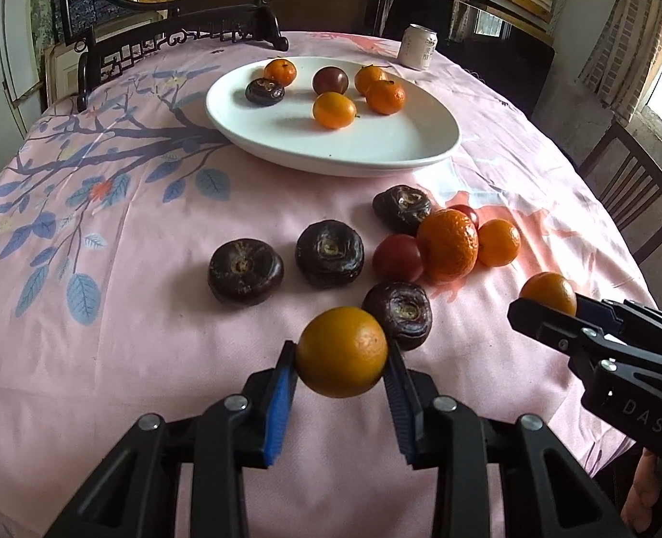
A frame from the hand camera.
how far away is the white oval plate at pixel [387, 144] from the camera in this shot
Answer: I'd say 262 mm.
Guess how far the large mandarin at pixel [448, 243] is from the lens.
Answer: The large mandarin at pixel [448, 243] sits about 161 mm away.
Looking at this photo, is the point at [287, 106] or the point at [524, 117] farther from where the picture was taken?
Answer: My answer is the point at [524, 117].
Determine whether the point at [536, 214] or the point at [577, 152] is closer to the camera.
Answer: The closer one is the point at [536, 214].
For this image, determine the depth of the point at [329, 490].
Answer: Estimated at 109 mm.
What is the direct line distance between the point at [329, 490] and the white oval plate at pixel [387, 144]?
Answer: Around 275 mm.
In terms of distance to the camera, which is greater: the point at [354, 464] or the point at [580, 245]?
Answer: The point at [580, 245] is the farther one.
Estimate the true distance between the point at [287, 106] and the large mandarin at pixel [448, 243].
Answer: Around 228 mm, point to point.
